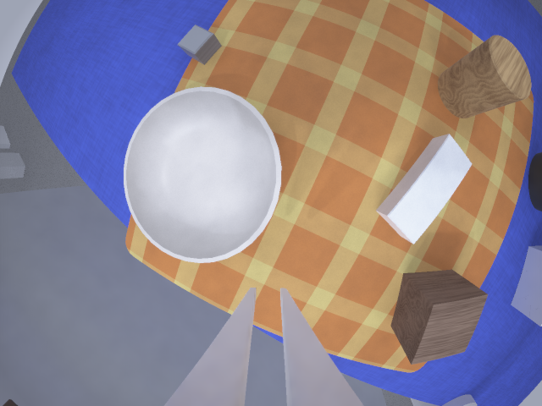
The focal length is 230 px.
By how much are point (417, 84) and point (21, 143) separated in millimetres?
2897

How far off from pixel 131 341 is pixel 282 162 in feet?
1.594

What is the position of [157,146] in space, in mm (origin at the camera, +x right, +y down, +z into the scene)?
(-87, -43, 157)

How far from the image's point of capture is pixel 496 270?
144 mm

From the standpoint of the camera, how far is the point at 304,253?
0.164 metres

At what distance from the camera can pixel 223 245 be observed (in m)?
0.151

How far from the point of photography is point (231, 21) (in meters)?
0.150

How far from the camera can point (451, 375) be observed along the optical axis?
160mm

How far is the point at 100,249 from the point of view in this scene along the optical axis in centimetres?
52.0

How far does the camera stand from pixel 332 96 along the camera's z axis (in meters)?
0.149

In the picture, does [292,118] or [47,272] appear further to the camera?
[47,272]

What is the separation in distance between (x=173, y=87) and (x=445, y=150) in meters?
0.212

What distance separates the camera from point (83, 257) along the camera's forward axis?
0.449 m

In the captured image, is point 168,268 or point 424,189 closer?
point 424,189

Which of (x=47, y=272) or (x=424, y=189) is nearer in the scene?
(x=424, y=189)

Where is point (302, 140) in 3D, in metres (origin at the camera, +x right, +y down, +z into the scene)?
(0.022, -0.043, 0.155)

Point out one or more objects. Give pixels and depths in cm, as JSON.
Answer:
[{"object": "cylinder", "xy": [483, 81], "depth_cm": 8.3}, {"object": "block", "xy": [425, 188], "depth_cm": 12.4}, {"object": "bowl", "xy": [202, 174], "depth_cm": 16.3}]

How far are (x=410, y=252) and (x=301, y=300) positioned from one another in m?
0.094
